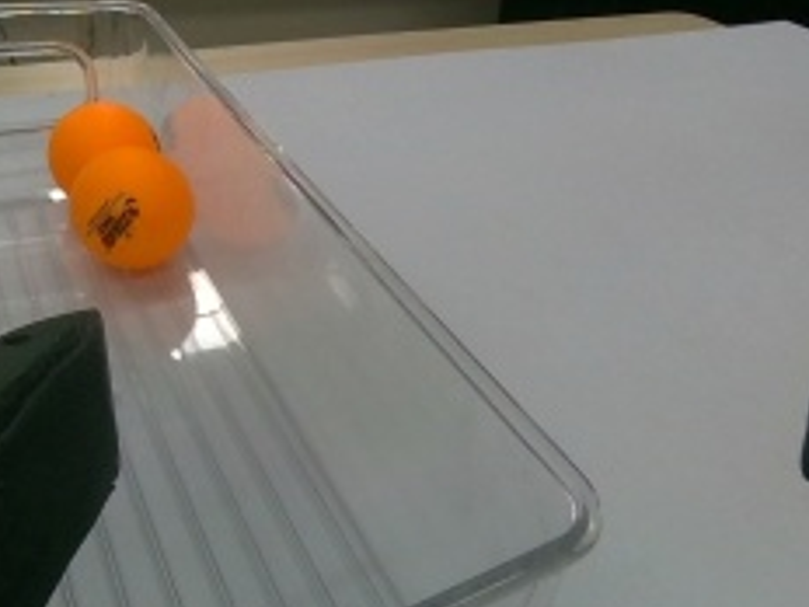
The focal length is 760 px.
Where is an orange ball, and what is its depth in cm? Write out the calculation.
Location: (130, 197)
Endpoints: (71, 207), (193, 207)
Span in the image = 193 − 71 = 122 px
Real span ≈ 4.0 cm
Distance = focal length × real span ÷ span in the image = 760 × 4.0 ÷ 122 = 24.9 cm
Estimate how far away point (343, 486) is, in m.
0.200
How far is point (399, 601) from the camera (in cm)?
17.5
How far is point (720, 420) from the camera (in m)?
0.235
